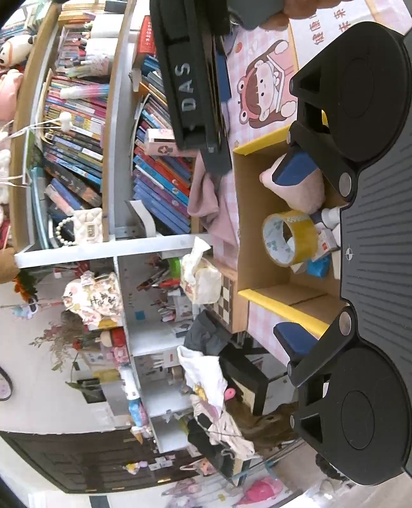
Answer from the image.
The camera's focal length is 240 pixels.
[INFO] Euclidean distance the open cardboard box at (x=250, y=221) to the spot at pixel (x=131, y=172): 0.499 m
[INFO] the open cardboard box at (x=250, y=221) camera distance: 0.381 m
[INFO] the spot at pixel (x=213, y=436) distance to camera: 0.686 m
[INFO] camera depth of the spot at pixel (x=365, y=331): 0.050 m
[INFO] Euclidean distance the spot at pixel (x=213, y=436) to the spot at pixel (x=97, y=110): 1.187 m
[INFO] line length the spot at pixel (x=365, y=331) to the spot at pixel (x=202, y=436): 0.979 m
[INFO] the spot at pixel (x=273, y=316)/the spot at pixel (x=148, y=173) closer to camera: The spot at pixel (x=273, y=316)
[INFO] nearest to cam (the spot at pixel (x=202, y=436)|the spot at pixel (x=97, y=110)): The spot at pixel (x=97, y=110)
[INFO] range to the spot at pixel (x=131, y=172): 0.692 m
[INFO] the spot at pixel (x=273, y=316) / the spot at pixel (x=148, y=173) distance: 0.551 m
